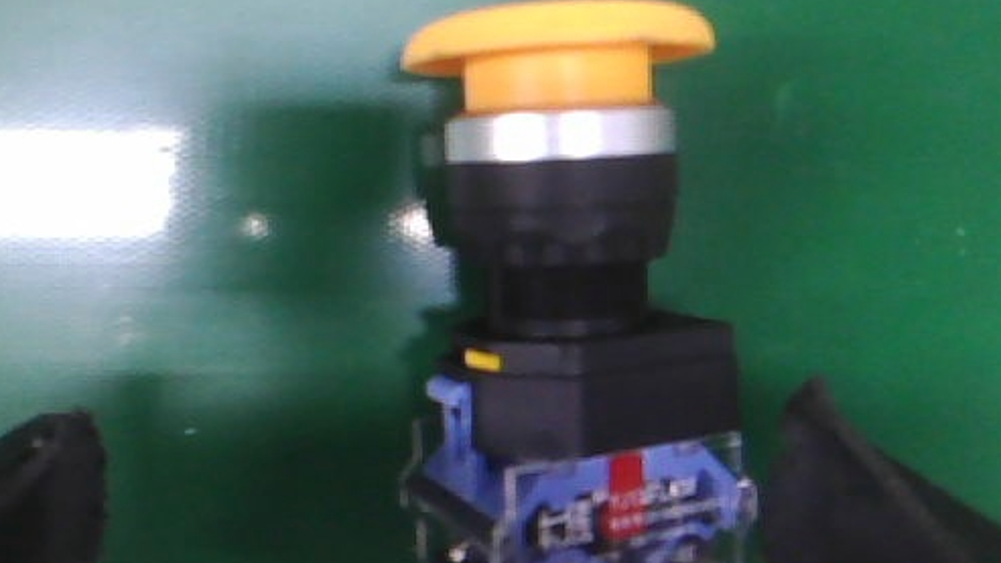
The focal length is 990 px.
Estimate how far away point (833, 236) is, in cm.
15.1
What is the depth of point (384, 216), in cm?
14.3
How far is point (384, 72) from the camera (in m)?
0.142
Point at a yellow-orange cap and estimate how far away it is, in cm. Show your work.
Pixel: (587, 51)
Endpoints: (402, 63), (712, 44)
Span in pixels = √((712 − 402)² + (63 − 44)²) = 311 px
Real span ≈ 4.0 cm
Depth = focal length × real span / span in pixels = 990 × 4.0 / 311 = 12.7 cm
